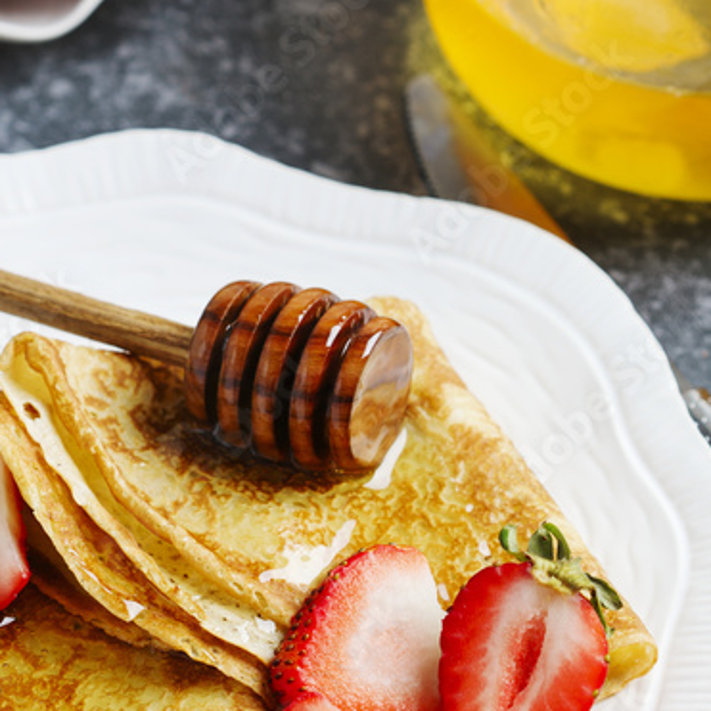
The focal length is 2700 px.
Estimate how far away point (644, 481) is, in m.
0.52
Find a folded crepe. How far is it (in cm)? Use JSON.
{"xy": [255, 512], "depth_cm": 51.5}
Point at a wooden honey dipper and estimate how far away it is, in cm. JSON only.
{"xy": [229, 359], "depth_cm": 51.1}
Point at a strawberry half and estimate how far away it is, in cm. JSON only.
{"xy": [520, 662], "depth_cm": 47.7}
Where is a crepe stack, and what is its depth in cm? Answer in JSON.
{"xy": [133, 610], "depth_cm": 49.0}
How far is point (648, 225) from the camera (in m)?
0.59
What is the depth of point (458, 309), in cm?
55.1
